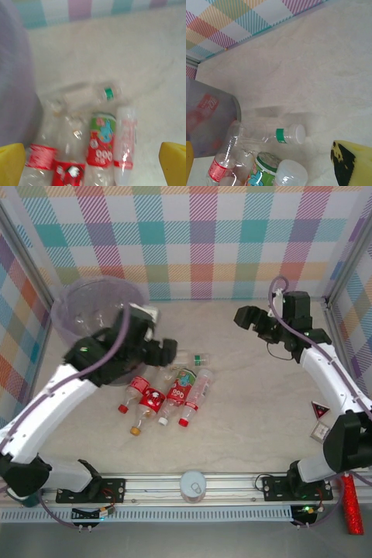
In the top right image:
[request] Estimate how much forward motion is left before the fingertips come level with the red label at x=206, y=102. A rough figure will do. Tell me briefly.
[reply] Approx. 295 mm.
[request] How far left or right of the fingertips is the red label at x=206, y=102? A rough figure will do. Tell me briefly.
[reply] Best guess: 142 mm to the left.
